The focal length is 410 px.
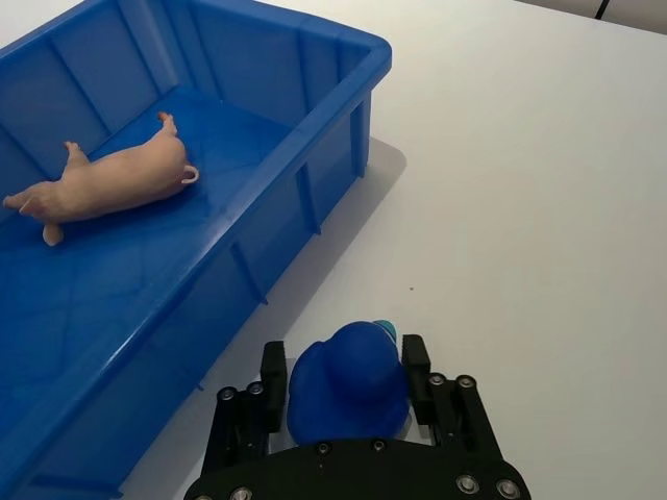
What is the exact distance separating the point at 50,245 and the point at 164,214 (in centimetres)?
5.8

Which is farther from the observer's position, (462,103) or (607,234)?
(462,103)

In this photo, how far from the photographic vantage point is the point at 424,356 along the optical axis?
0.517 feet

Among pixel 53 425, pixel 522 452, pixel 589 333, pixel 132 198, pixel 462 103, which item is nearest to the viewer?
pixel 53 425

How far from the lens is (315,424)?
0.15 meters

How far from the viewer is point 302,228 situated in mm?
204

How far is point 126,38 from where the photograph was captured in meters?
0.25

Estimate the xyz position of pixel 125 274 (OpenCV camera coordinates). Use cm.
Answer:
(-10.5, 1.2, 20.8)

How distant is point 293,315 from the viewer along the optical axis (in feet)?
0.64

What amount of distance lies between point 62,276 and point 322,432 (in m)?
0.16

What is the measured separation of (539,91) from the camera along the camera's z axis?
0.28 m

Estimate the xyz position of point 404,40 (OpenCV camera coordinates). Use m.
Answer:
(0.058, -0.166, 0.321)

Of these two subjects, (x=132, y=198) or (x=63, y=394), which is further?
(x=132, y=198)

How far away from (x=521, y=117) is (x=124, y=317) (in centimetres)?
26.0

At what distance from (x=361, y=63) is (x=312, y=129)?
0.05 metres

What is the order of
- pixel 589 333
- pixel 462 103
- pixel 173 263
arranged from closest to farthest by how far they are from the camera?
1. pixel 173 263
2. pixel 589 333
3. pixel 462 103

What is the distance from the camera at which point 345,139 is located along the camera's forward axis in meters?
0.20

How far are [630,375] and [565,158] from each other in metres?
0.13

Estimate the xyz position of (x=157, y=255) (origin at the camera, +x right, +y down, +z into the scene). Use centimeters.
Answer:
(-9.0, 0.3, 21.3)

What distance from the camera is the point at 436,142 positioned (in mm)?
256

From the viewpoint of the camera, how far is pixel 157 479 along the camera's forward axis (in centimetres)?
15.9

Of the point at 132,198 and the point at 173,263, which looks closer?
the point at 173,263

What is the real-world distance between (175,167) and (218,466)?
0.15m
